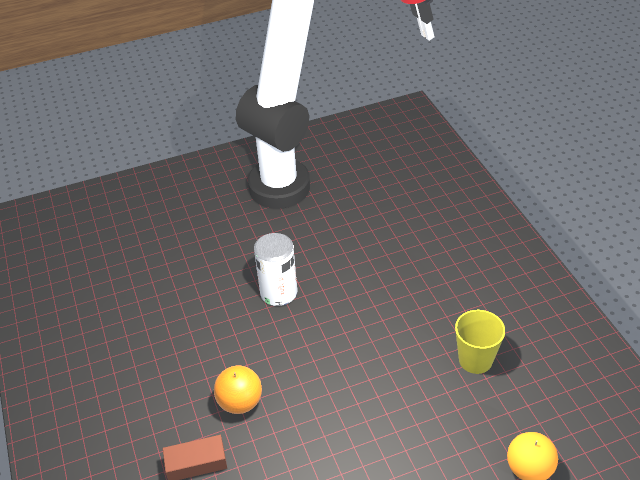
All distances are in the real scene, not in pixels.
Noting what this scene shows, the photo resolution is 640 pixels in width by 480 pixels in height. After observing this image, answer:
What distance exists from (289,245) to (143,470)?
424 millimetres

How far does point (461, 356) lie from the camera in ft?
4.436

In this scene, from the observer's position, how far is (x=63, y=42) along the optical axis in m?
3.366

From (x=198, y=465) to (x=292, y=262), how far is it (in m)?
0.372

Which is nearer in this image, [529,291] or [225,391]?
[225,391]

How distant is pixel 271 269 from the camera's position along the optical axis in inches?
55.65

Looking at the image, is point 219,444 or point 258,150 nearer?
point 219,444

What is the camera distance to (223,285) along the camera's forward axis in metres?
1.525

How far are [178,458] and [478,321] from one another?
1.686 ft

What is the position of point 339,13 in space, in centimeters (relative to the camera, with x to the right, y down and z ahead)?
(8.2, -94.7, 354.9)

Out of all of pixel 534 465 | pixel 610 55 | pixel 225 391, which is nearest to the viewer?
pixel 534 465

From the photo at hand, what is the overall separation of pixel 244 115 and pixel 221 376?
0.503m

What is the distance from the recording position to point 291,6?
1.436 m

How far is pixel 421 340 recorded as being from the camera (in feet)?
4.655

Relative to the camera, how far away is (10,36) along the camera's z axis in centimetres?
327.2

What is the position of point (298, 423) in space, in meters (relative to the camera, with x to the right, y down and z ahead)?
(-0.033, 0.284, 1.316)

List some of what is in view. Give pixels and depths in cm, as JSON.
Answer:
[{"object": "block", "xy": [194, 458], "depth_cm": 124.7}]

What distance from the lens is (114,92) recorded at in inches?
126.68
